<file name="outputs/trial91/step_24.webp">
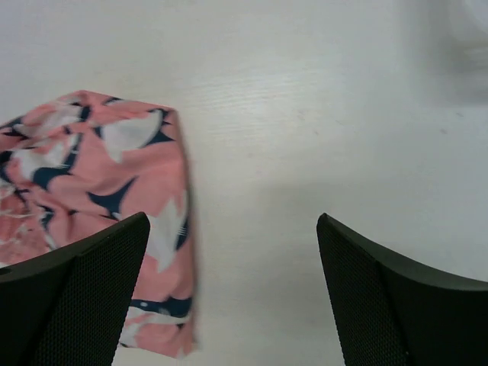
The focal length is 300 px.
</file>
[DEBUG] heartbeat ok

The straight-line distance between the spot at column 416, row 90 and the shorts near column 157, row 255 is 0.326 m.
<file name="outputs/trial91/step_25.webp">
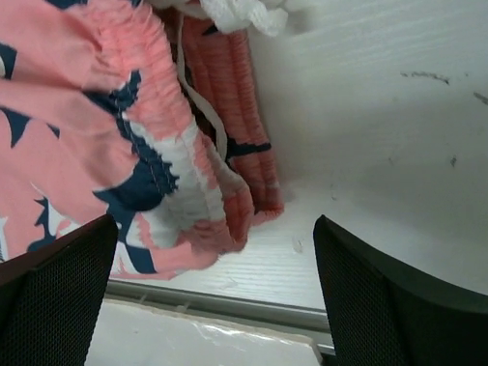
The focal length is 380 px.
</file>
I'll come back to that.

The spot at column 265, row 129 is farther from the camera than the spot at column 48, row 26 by 0.044 m.
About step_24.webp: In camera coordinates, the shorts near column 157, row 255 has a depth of 0.327 m.
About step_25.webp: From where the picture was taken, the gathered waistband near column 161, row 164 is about 0.146 m away.
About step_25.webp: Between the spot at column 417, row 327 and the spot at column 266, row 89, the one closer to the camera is the spot at column 417, row 327.
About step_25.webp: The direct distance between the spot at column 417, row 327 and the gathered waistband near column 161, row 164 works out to 0.105 m.
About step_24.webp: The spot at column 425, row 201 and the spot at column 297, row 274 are 0.157 m apart.
